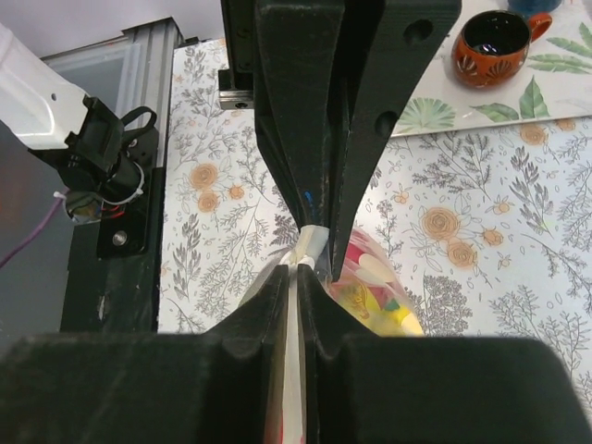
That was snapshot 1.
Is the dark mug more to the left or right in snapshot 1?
right
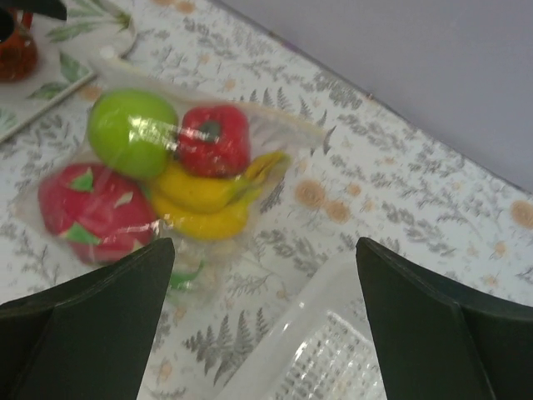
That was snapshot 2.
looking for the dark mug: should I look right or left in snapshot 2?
left
